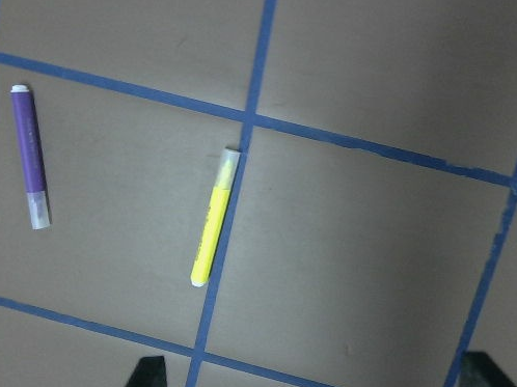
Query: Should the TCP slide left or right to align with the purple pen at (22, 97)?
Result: Left!
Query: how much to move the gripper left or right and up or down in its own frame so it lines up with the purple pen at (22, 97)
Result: It's 0.237 meters to the left and 0.111 meters up.
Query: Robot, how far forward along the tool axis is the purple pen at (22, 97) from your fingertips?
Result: 0.280 meters or so.
